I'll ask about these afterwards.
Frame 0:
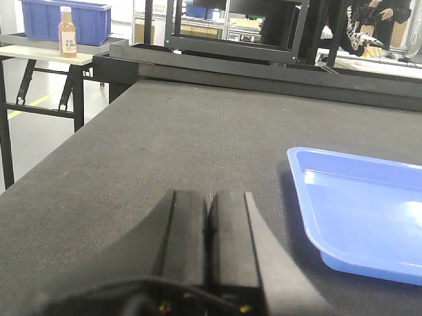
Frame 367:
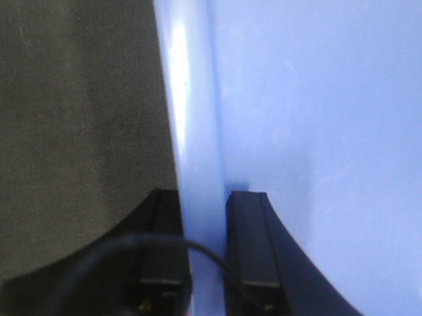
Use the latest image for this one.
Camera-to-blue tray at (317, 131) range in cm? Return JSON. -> {"estimate_cm": 14.9}
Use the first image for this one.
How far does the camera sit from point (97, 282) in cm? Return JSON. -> {"estimate_cm": 6.3}
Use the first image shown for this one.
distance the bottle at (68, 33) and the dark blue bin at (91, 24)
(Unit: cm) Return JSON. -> {"estimate_cm": 14.5}
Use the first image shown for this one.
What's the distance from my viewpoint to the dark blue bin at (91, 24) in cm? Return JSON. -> {"estimate_cm": 129.8}
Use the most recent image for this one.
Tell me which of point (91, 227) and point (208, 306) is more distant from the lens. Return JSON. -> {"estimate": "point (91, 227)"}
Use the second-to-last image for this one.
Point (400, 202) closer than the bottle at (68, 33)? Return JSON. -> {"estimate": true}
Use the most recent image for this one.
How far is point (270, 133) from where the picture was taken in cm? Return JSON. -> {"estimate_cm": 14.7}
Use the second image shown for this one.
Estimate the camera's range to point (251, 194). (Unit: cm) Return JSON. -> {"estimate_cm": 11.1}
